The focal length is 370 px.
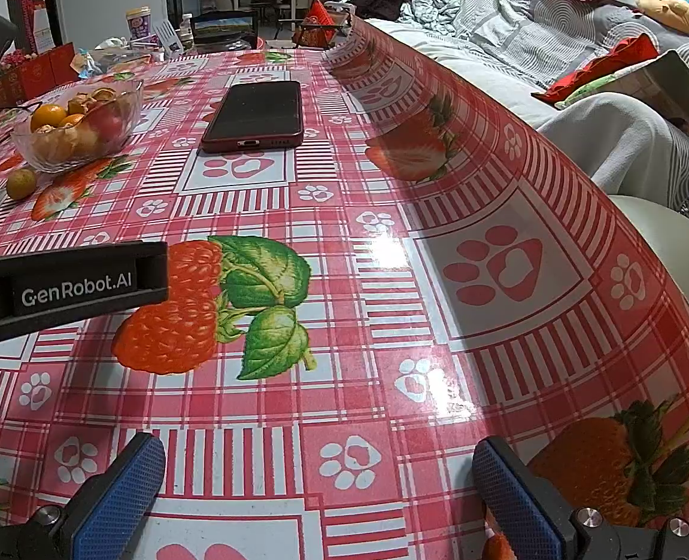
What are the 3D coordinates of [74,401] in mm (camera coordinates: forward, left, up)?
(107, 103, -43)

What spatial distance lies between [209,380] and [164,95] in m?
0.385

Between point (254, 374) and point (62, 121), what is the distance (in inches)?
11.51

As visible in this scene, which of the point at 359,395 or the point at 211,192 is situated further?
the point at 211,192

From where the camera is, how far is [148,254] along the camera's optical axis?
0.101 metres

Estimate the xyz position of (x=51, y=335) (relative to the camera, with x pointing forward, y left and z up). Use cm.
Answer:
(12.6, 13.1, -2.0)

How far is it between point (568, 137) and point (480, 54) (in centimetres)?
109.7

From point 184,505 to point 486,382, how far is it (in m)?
0.112

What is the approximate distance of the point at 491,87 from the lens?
0.897m

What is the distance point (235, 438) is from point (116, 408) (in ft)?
0.156

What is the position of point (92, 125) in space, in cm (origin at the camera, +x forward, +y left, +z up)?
(21.4, 18.4, 12.5)

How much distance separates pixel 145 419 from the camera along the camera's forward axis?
0.107 meters

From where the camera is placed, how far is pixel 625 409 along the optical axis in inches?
3.38

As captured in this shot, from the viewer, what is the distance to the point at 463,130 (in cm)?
20.7

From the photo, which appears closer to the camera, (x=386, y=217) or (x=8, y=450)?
(x=8, y=450)

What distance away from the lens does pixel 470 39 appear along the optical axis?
5.386 feet

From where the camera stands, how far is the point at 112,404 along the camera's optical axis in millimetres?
109

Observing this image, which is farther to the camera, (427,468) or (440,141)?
(440,141)

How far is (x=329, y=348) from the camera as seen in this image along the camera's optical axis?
0.442 feet

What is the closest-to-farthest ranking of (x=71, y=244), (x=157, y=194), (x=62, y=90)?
(x=71, y=244) < (x=157, y=194) < (x=62, y=90)

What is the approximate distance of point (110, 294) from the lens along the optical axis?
0.296ft

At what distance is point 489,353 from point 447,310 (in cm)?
2.7

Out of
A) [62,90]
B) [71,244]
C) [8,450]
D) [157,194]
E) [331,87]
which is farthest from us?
[62,90]
